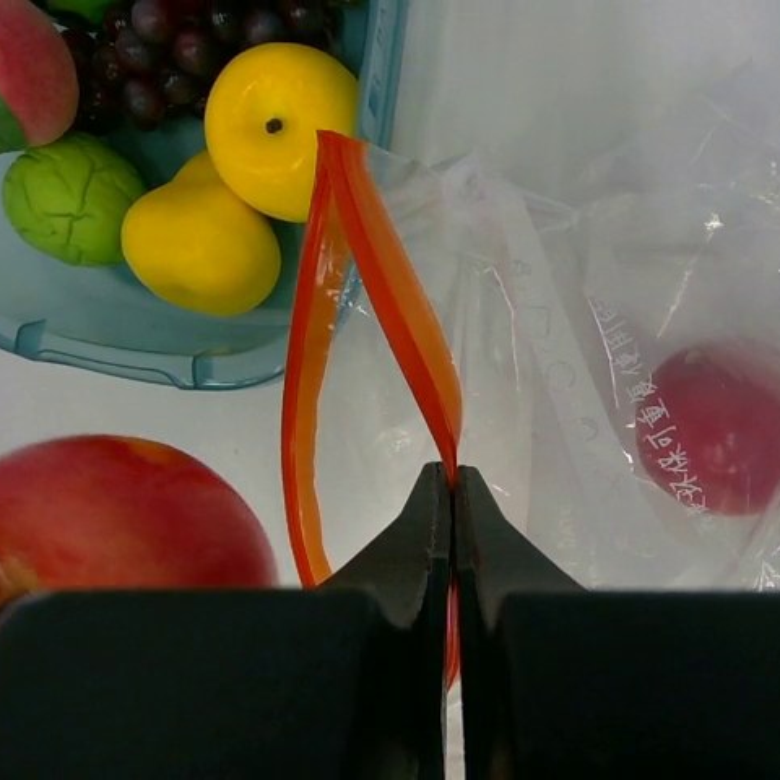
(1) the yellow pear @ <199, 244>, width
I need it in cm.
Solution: 7.3 cm
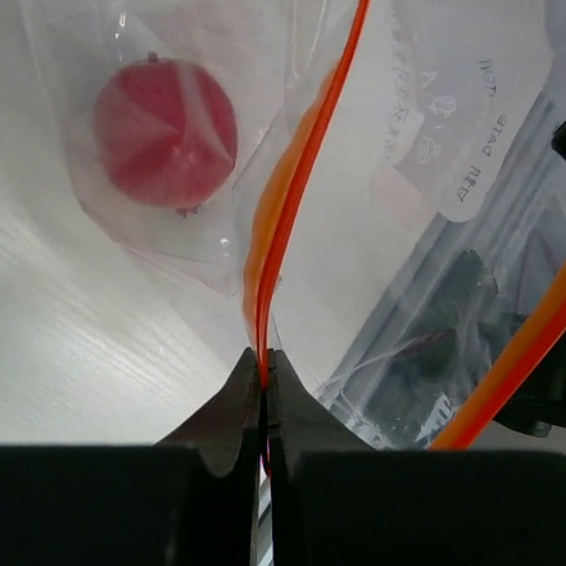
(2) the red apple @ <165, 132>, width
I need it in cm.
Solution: 8.3 cm
